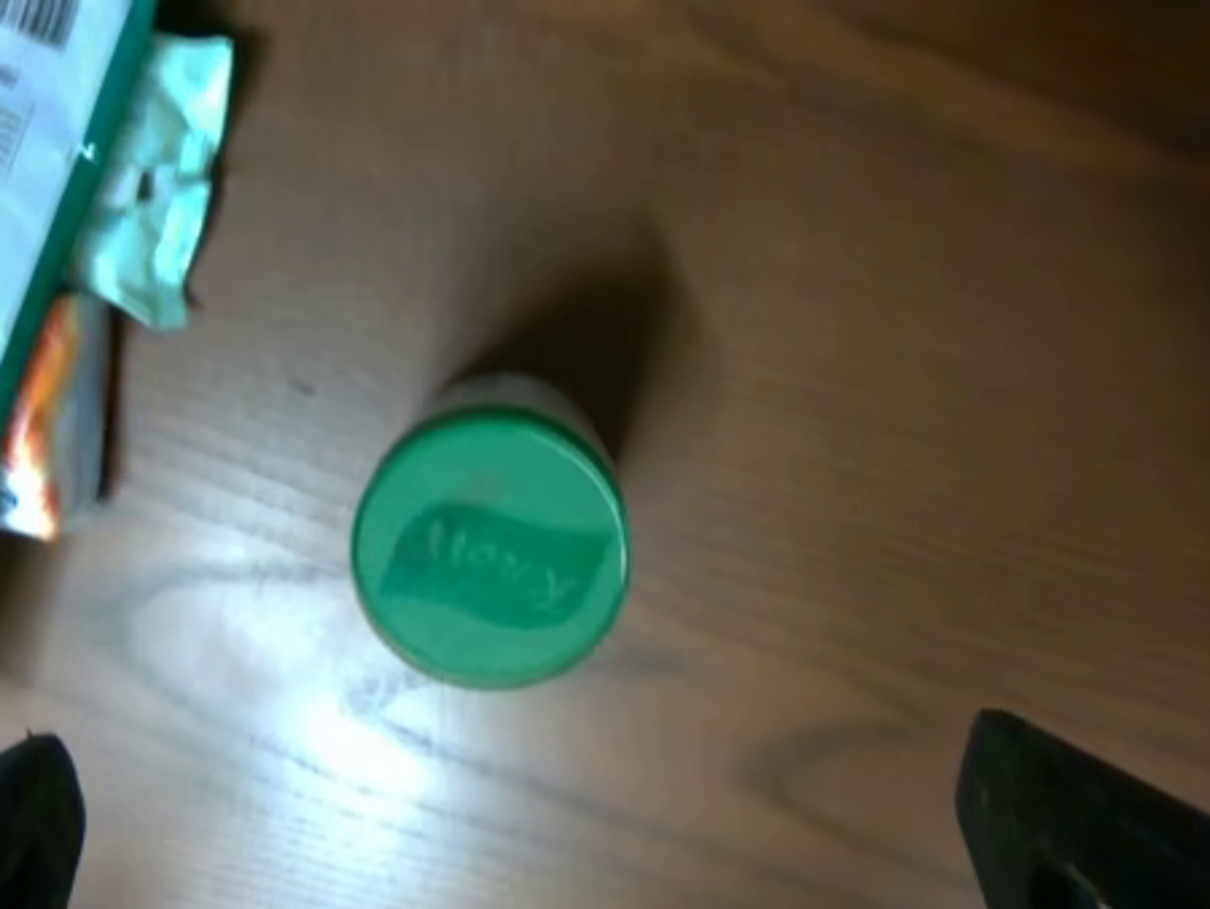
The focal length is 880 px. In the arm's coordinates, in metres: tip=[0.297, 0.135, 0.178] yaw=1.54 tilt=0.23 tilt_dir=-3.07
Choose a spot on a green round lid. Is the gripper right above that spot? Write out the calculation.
Green round lid: at (493, 515)
Where the gripper would land: (513, 548)
Offset right in the picture ≈ -0.005 m
Offset up in the picture ≈ 0.008 m
Picture right, in the arm's axes = (cos(yaw), sin(yaw)) = (cos(1.54), sin(1.54)) = (0.031, 1.000)
Picture up, in the arm's axes = (-sin(yaw), cos(yaw)) = (-1.000, 0.031)
Move = offset right × picture right + offset up × picture up = -0.005 × (0.031, 1.000) + 0.008 × (-1.000, 0.031) = (-0.008, -0.005) m
New position = tip + move = (0.297, 0.135) + (-0.008, -0.005) = (0.289, 0.130) m
Length of the move = √((-0.008)² + (-0.005)²) = 0.009 m
Lined up (within 0.02 m)? 0.009 < 0.02, so yes
